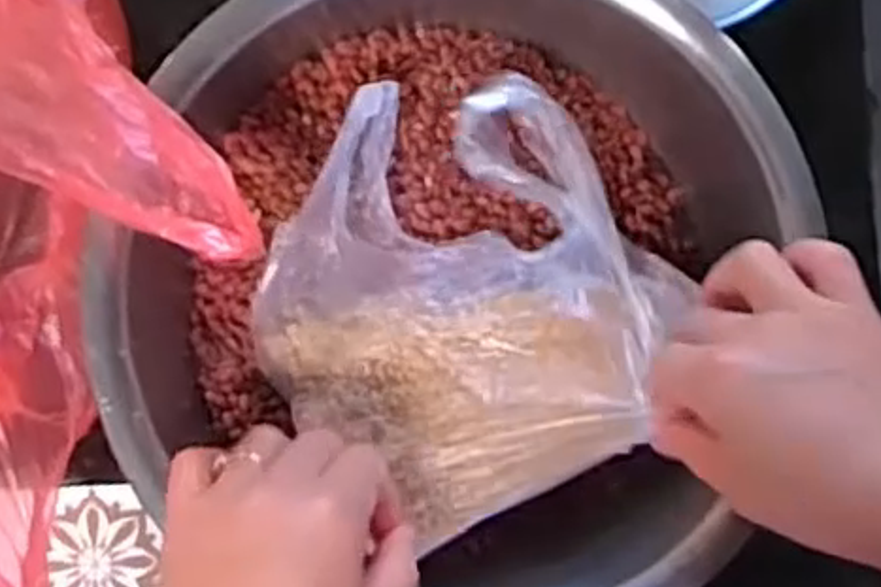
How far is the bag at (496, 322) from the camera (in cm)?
48.1
